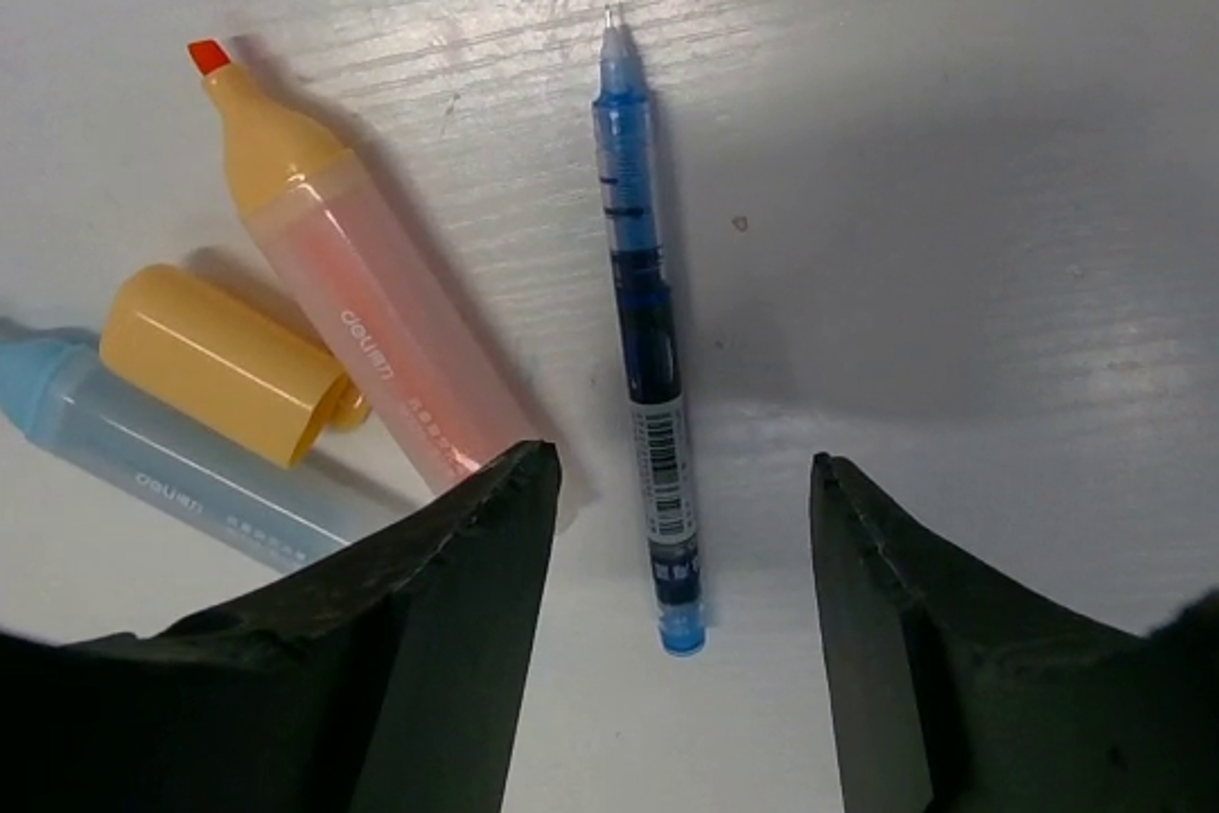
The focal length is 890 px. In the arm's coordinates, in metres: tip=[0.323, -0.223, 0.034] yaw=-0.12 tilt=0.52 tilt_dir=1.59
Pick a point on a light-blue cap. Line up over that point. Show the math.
Light-blue cap: at (23, 362)
Where the gripper would land: (685, 436)
Error right in the image ≈ -0.127 m
Error up in the image ≈ 0.009 m
Image right, in the arm's axes = (cos(yaw), sin(yaw)) = (cos(-0.12), sin(-0.12)) = (0.993, -0.120)
Image up, in the arm's axes = (-sin(yaw), cos(yaw)) = (0.120, 0.993)
Move = error right × image right + error up × image up = -0.127 × (0.993, -0.120) + 0.009 × (0.120, 0.993) = (-0.125, 0.024) m
New position = tip + move = (0.323, -0.223) + (-0.125, 0.024) = (0.198, -0.199) m
Length of the move = √((-0.125)² + 0.024²) = 0.127 m
Already lined up (within 0.02 m)? 0.127 ≥ 0.02, so no
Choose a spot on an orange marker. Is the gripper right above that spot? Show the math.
Orange marker: at (323, 226)
Where the gripper would land: (685, 436)
Error right in the image ≈ -0.060 m
Error up in the image ≈ 0.038 m
Image right, in the arm's axes = (cos(yaw), sin(yaw)) = (cos(-0.12), sin(-0.12)) = (0.993, -0.120)
Image up, in the arm's axes = (-sin(yaw), cos(yaw)) = (0.120, 0.993)
Move = error right × image right + error up × image up = -0.060 × (0.993, -0.120) + 0.038 × (0.120, 0.993) = (-0.055, 0.045) m
New position = tip + move = (0.323, -0.223) + (-0.055, 0.045) = (0.268, -0.178) m
Length of the move = √((-0.055)² + 0.045²) = 0.071 m
Lined up (within 0.02 m)? 0.071 ≥ 0.02, so no
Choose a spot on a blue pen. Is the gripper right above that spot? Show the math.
Blue pen: at (619, 111)
Where the gripper would land: (685, 436)
Error right in the image ≈ -0.010 m
Error up in the image ≈ 0.056 m
Image right, in the arm's axes = (cos(yaw), sin(yaw)) = (cos(-0.12), sin(-0.12)) = (0.993, -0.120)
Image up, in the arm's axes = (-sin(yaw), cos(yaw)) = (0.120, 0.993)
Move = error right × image right + error up × image up = -0.010 × (0.993, -0.120) + 0.056 × (0.120, 0.993) = (-0.003, 0.057) m
New position = tip + move = (0.323, -0.223) + (-0.003, 0.057) = (0.320, -0.166) m
Length of the move = √((-0.003)² + 0.057²) = 0.057 m
Lined up (within 0.02 m)? 0.057 ≥ 0.02, so no
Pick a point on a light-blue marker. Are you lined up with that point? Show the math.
Light-blue marker: at (290, 518)
Where the gripper would land: (685, 436)
Error right in the image ≈ -0.078 m
Error up in the image ≈ -0.021 m
Image right, in the arm's axes = (cos(yaw), sin(yaw)) = (cos(-0.12), sin(-0.12)) = (0.993, -0.120)
Image up, in the arm's axes = (-sin(yaw), cos(yaw)) = (0.120, 0.993)
Move = error right × image right + error up × image up = -0.078 × (0.993, -0.120) + (-0.021) × (0.120, 0.993) = (-0.080, -0.011) m
New position = tip + move = (0.323, -0.223) + (-0.080, -0.011) = (0.243, -0.234) m
Length of the move = √((-0.080)² + (-0.011)²) = 0.081 m
Lined up (within 0.02 m)? 0.081 ≥ 0.02, so no
